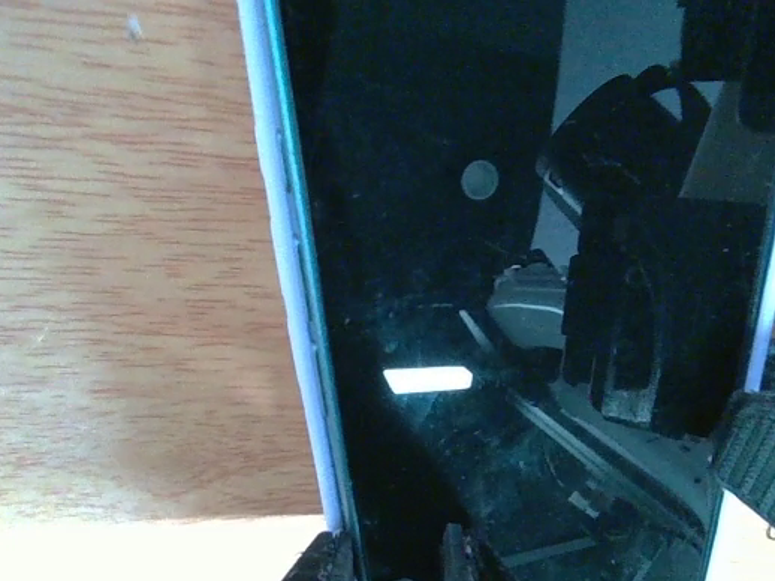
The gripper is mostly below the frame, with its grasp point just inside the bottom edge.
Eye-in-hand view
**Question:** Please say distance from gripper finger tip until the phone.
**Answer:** roughly 61 mm

